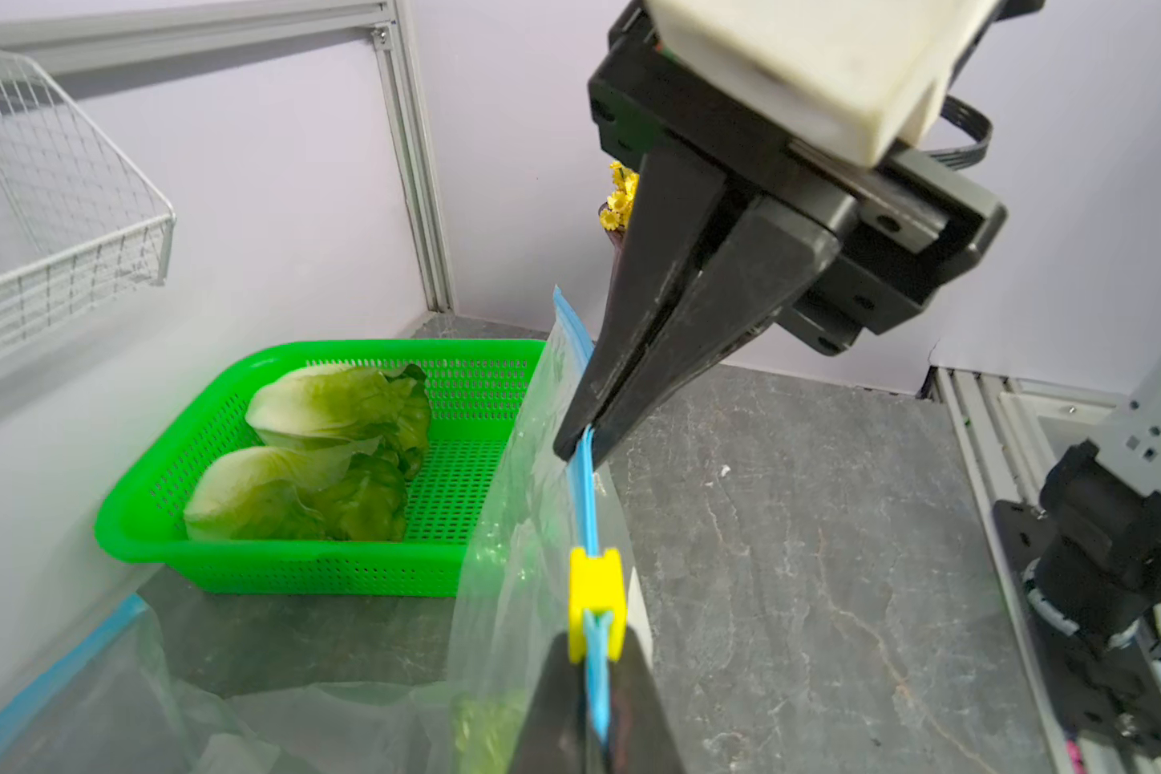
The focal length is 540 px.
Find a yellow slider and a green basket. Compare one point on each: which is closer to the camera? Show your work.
Yellow slider: at (593, 588), depth ≈ 8.2 cm
Green basket: at (322, 568), depth ≈ 41.4 cm
Compare the depths: 8.2 < 41.4
Closer to the camera: yellow slider
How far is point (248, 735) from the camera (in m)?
0.380
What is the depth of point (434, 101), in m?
0.737
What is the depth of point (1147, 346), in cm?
61.3
